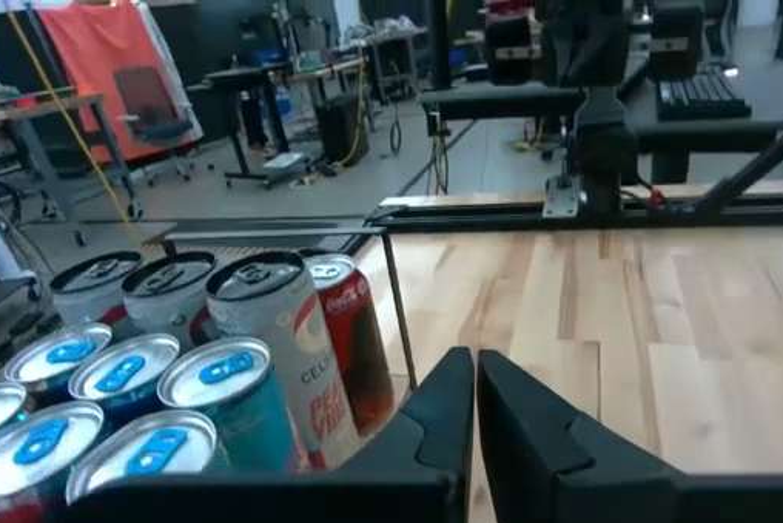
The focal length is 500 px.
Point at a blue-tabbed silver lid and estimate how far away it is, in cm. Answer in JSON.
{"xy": [165, 445], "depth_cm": 19.3}
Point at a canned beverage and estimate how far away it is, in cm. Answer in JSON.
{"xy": [264, 306], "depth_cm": 25.2}
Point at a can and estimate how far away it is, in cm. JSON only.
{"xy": [11, 479], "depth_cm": 19.2}
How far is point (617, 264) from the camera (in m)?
0.64
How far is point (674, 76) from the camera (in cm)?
43.7
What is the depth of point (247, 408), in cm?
22.2
